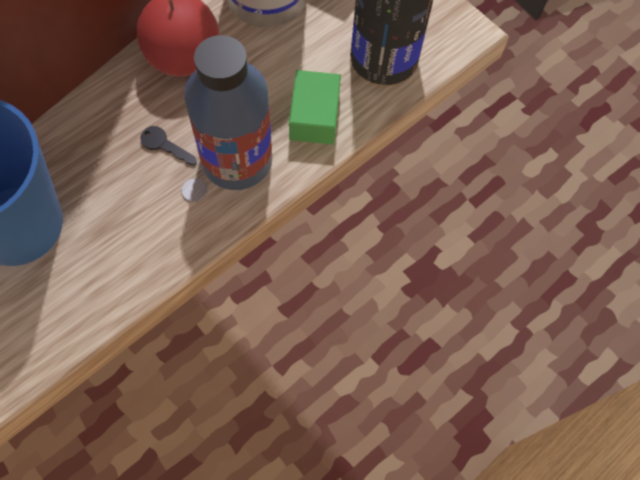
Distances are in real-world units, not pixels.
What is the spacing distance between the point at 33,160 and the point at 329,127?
0.198 meters

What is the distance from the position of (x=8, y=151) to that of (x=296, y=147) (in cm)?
19.5

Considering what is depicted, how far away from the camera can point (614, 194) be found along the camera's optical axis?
1485 millimetres

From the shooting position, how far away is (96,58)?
54.7 cm

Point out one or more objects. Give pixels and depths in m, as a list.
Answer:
- coin [194,190]: 0.516 m
- bottle [229,114]: 0.438 m

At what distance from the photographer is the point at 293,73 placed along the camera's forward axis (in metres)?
0.560

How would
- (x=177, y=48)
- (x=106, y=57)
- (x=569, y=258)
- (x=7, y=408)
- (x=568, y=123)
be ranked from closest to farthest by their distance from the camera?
1. (x=7, y=408)
2. (x=177, y=48)
3. (x=106, y=57)
4. (x=569, y=258)
5. (x=568, y=123)

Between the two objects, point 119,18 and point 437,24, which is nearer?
point 119,18

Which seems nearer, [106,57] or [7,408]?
[7,408]

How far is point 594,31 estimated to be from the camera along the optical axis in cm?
164.7

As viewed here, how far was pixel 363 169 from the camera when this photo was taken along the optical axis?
149.4cm

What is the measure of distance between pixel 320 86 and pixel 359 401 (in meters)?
0.881

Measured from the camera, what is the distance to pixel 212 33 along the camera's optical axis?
0.525 metres

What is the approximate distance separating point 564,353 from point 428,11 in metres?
1.008

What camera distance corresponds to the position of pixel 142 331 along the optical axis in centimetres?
49.9

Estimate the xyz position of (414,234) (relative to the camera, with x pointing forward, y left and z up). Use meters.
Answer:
(1.439, -0.186, 0.011)

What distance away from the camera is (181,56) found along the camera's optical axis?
20.35 inches

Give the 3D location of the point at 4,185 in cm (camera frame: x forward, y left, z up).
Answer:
(50.6, 21.9, 3.8)
